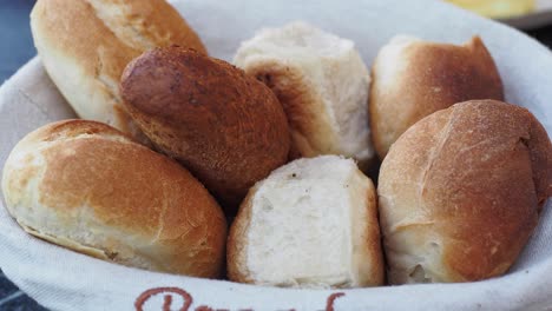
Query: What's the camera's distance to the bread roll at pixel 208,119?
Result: about 0.432 m
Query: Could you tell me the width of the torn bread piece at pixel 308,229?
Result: about 0.067 m
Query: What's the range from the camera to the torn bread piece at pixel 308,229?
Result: about 0.433 m
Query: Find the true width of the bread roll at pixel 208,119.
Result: about 0.048 m
